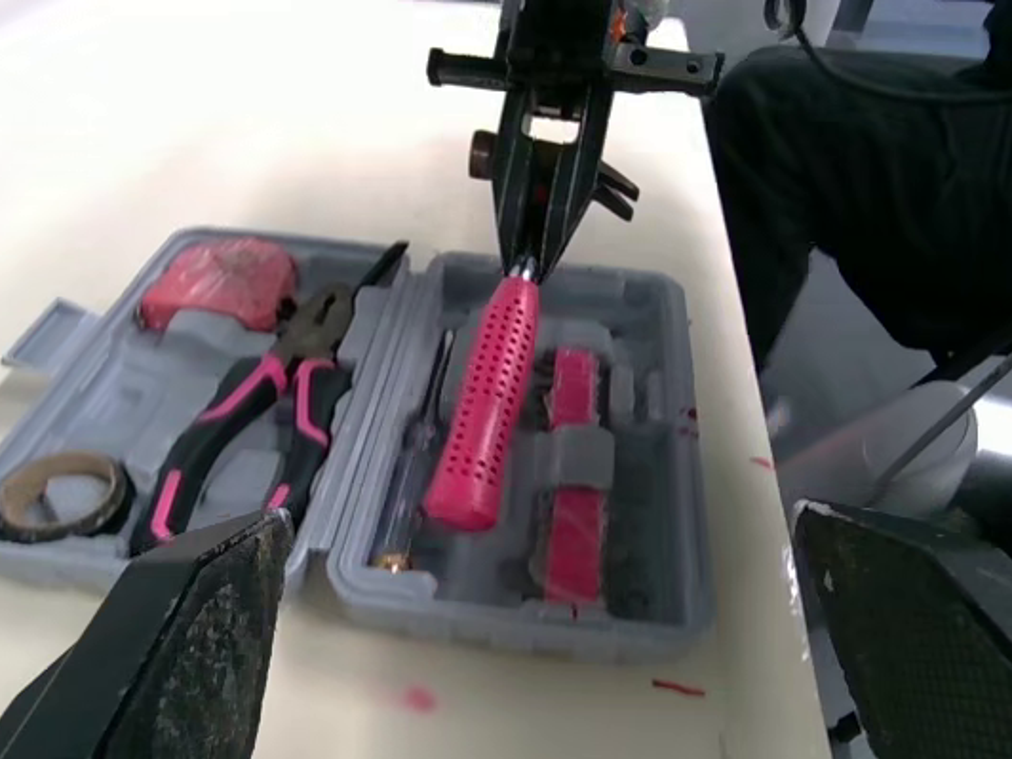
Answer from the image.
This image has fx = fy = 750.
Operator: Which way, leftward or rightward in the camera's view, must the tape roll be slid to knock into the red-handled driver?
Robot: Rightward.
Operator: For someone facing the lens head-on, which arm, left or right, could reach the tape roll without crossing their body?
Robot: Right.
